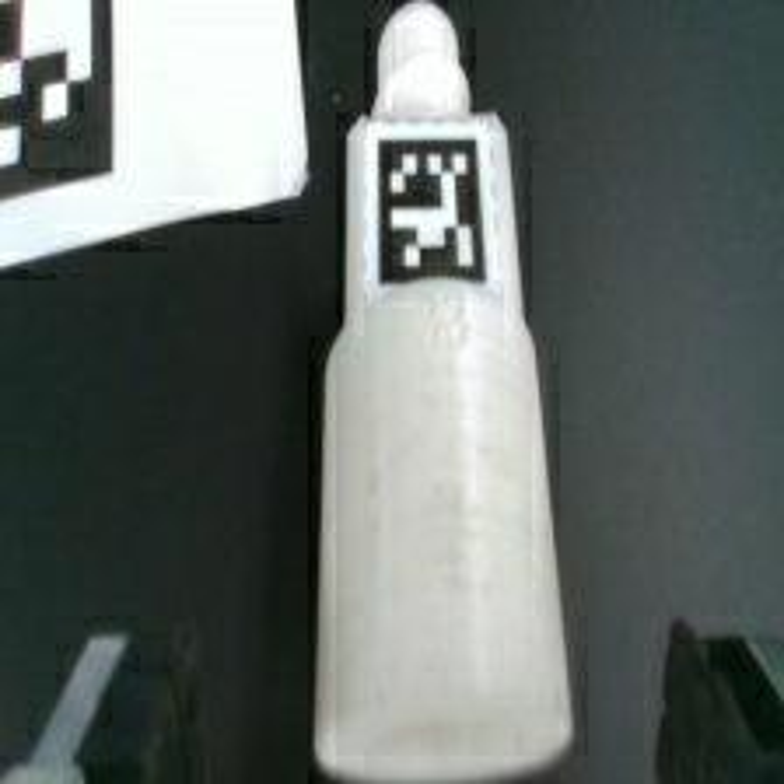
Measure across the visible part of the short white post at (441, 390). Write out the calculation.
Actual size ≈ 3.7 cm
Edge pixels: (327, 390), (537, 390)
Size in the image = 537 - 327 = 210 px
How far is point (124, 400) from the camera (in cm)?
13.0
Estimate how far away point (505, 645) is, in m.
0.08
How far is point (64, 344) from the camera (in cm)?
13.2
